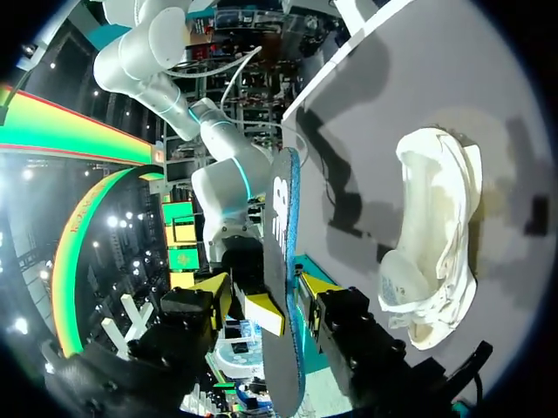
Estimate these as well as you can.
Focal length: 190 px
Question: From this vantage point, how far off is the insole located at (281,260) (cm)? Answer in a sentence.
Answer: From where the picture was taken, the insole located at (281,260) is about 11.7 centimetres away.

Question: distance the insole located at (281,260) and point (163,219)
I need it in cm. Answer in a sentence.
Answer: The insole located at (281,260) and point (163,219) sit about 710.3 centimetres from each other.

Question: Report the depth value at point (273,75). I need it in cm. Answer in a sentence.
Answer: The distance between the lens and point (273,75) is 233.9 centimetres.

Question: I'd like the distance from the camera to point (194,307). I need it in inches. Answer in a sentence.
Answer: Looking through the camera, point (194,307) is about 2.5 inches away.

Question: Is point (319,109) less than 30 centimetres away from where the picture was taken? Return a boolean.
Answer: false

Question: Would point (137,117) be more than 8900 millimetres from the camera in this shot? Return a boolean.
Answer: false

